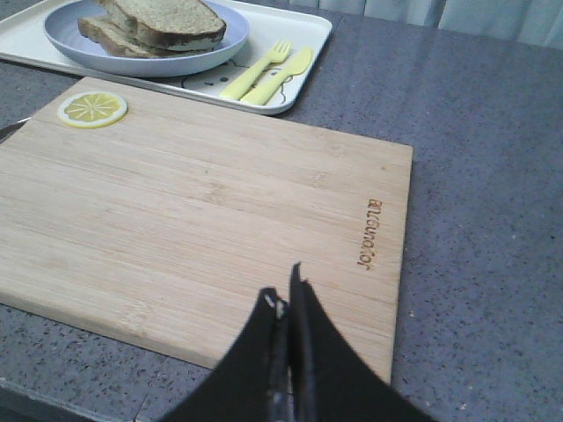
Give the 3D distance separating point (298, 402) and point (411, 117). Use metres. about 0.42 m
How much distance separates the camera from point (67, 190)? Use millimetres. about 318 mm
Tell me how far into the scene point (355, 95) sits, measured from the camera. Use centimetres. about 49 cm
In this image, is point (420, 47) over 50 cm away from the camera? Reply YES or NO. YES
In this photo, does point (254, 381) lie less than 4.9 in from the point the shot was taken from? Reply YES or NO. YES
